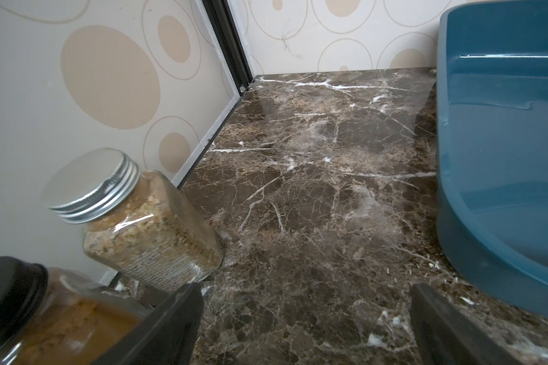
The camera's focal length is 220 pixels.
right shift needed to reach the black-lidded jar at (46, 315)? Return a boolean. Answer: False
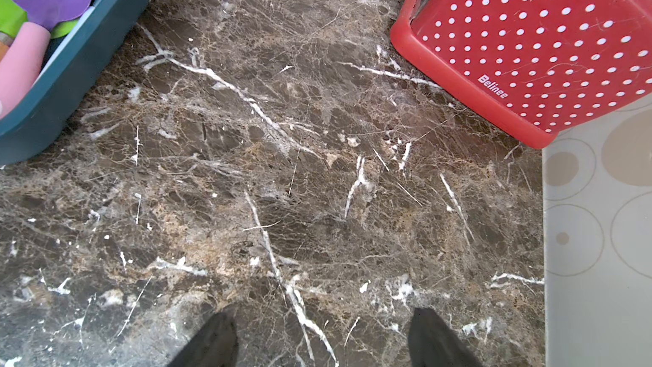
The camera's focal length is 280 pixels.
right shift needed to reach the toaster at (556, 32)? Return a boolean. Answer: True
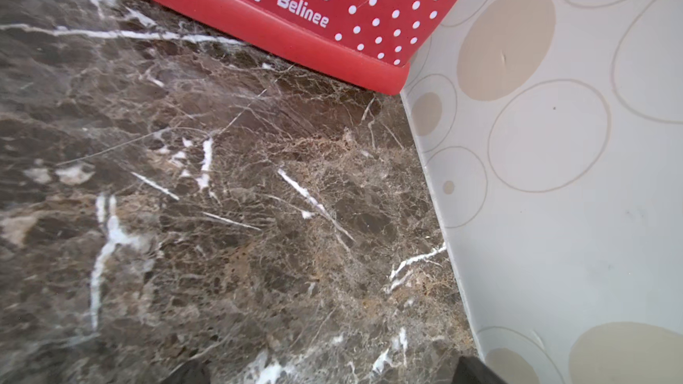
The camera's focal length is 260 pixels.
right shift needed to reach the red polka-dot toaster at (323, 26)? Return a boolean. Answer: False
